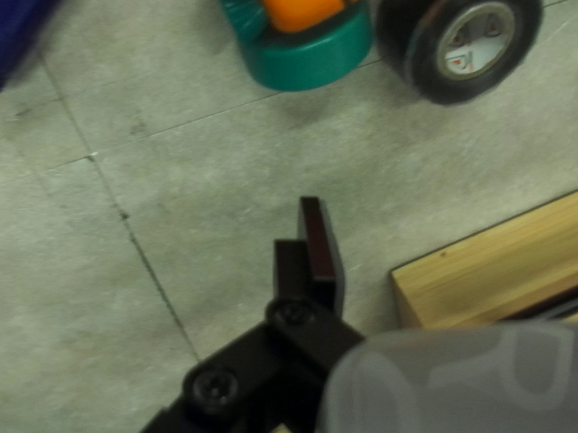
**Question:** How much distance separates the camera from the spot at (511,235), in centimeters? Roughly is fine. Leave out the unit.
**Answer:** 35

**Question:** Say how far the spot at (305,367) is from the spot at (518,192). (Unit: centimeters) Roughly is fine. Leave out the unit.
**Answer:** 28

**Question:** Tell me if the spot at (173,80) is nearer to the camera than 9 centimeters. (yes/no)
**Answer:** no

